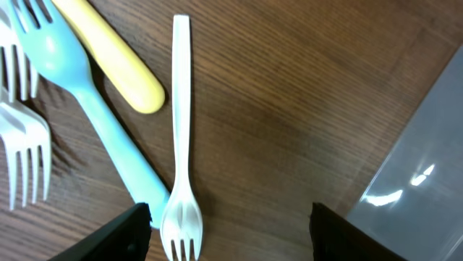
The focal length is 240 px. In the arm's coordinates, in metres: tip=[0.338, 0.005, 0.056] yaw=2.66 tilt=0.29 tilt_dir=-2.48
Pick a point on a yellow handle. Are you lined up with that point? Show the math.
Yellow handle: at (131, 76)
Where the gripper would land: (218, 162)
Error right in the image ≈ -0.051 m
Error up in the image ≈ 0.056 m
Image right, in the arm's axes = (cos(yaw), sin(yaw)) = (cos(2.66), sin(2.66)) = (-0.886, 0.463)
Image up, in the arm's axes = (-sin(yaw), cos(yaw)) = (-0.463, -0.886)
Move = error right · image right + error up · image up = -0.051 · (-0.886, 0.463) + 0.056 · (-0.463, -0.886) = (0.019, -0.073) m
Target = tip + move = (0.338, 0.005) + (0.019, -0.073) = (0.357, -0.068) m
Length of the move = √(0.019² + (-0.073)²) = 0.075 m
Lined up (within 0.02 m)? 0.075 ≥ 0.02, so no
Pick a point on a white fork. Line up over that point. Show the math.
White fork: at (182, 218)
Where the gripper would land: (218, 162)
Error right in the image ≈ -0.023 m
Error up in the image ≈ -0.031 m
Image right, in the arm's axes = (cos(yaw), sin(yaw)) = (cos(2.66), sin(2.66)) = (-0.886, 0.463)
Image up, in the arm's axes = (-sin(yaw), cos(yaw)) = (-0.463, -0.886)
Move = error right · image right + error up · image up = -0.023 · (-0.886, 0.463) + (-0.031) · (-0.463, -0.886) = (0.035, 0.017) m
Target = tip + move = (0.338, 0.005) + (0.035, 0.017) = (0.373, 0.022) m
Length of the move = √(0.035² + 0.017²) = 0.039 m
Already lined up (within 0.02 m)? 0.039 ≥ 0.02, so no
